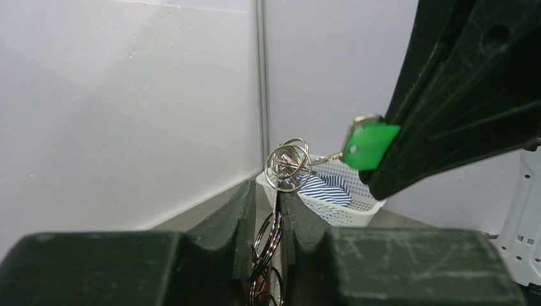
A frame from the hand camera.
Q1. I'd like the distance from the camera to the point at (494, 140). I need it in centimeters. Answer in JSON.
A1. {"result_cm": 12.9}

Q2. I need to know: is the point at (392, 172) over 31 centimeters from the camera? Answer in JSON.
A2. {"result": false}

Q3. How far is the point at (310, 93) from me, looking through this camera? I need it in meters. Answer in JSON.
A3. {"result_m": 0.908}

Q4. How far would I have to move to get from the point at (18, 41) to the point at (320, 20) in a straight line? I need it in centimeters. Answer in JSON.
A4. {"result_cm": 71.6}

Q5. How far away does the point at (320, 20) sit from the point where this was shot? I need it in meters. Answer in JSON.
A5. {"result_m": 0.814}

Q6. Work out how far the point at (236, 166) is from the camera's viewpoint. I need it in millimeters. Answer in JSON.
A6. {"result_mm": 1020}

